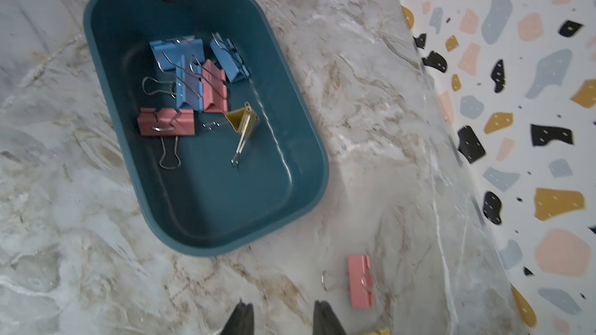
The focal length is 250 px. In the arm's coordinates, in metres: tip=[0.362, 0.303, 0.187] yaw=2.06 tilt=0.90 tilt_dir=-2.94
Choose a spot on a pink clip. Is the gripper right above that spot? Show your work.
Pink clip: at (360, 281)
Going straight down, the gripper lands at: (227, 293)
Gap right in the picture ≈ 0.140 m
Gap up in the picture ≈ 0.012 m
Picture right, in the arm's axes = (cos(yaw), sin(yaw)) = (cos(2.06), sin(2.06)) = (-0.470, 0.883)
Picture up, in the arm's axes = (-sin(yaw), cos(yaw)) = (-0.883, -0.470)
Move = gap right × picture right + gap up × picture up = 0.140 × (-0.470, 0.883) + 0.012 × (-0.883, -0.470) = (-0.076, 0.118) m
Target = tip + move = (0.362, 0.303) + (-0.076, 0.118) = (0.286, 0.421) m
Distance to move = √((-0.076)² + 0.118²) = 0.140 m
Lined up (within 0.02 m)? 0.140 ≥ 0.02, so no
